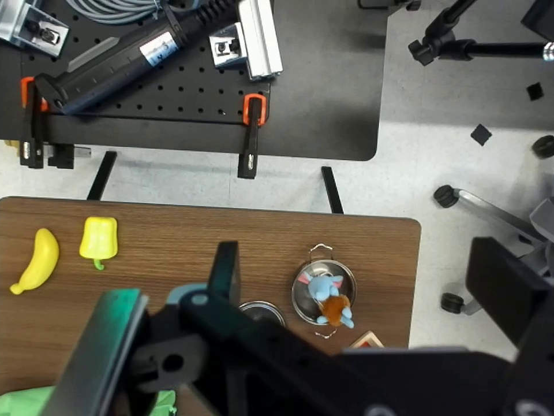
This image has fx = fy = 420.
depth order the spot at column 441, row 241 vs the round shiny metal bowl seen at column 304, row 305 - farther = spot at column 441, row 241
depth order the brown wooden rectangular table seen at column 163, row 231 vs the spot at column 479, row 110 - farther = spot at column 479, row 110
depth order the spot at column 100, row 245 vs the spot at column 527, row 112 - farther = spot at column 527, row 112
depth order the spot at column 5, row 271 vs the spot at column 291, row 207 - farther = spot at column 291, row 207
the spot at column 465, row 65 depth (feet) = 4.6
d(the spot at column 441, row 241, the round shiny metal bowl seen at column 304, row 305) (feet) = 3.2
the spot at column 527, row 112 → the brown wooden rectangular table seen at column 163, row 231 length (feet) = 4.5
the spot at column 291, row 207 → the spot at column 479, row 110 length (feet) = 2.4
